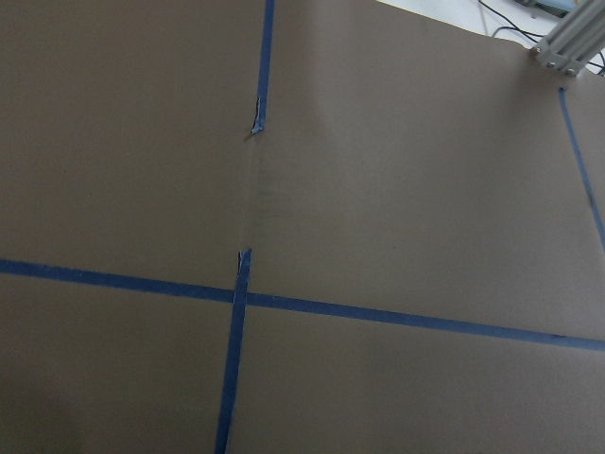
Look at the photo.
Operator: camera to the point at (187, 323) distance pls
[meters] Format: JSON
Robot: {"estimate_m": 0.313}
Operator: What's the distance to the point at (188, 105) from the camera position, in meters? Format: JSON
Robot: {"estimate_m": 0.389}
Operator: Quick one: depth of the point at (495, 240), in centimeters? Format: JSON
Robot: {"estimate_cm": 43.4}
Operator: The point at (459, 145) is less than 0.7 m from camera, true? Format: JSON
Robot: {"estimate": true}
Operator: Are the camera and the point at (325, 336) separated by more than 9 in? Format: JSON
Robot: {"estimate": true}
